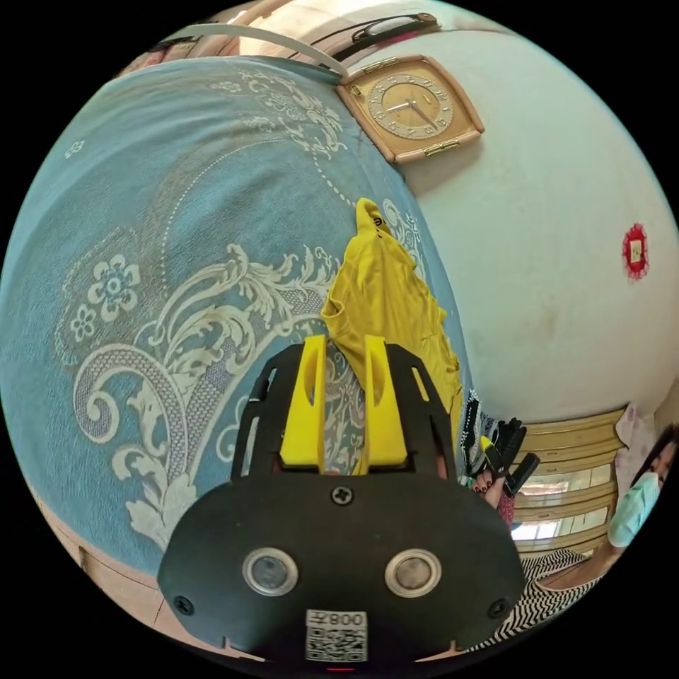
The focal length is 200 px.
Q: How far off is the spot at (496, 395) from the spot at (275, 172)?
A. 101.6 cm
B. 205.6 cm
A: B
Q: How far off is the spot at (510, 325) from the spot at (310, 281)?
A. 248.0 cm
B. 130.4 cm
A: B
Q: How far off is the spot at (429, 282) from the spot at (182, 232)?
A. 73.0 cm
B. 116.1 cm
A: A
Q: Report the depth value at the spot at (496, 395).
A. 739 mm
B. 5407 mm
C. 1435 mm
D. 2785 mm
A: C
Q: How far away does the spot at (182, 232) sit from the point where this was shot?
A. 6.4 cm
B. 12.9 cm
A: B
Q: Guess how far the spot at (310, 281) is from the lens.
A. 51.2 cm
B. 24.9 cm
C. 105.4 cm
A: B
